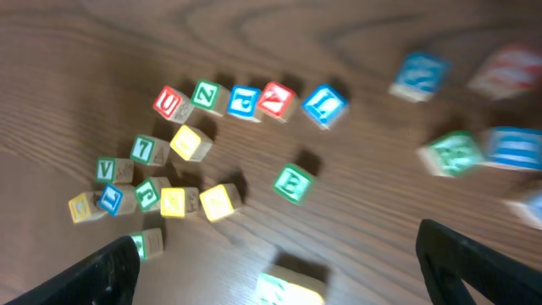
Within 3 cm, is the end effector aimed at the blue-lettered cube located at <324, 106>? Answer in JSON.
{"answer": false}

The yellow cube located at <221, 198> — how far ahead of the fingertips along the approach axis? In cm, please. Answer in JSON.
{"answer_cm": 16.6}

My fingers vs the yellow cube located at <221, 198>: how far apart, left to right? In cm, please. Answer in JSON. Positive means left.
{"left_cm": 5.0}

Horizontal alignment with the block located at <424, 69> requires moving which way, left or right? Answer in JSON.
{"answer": "right"}

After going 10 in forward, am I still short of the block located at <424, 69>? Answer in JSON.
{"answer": false}

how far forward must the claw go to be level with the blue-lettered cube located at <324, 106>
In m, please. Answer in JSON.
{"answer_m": 0.184}

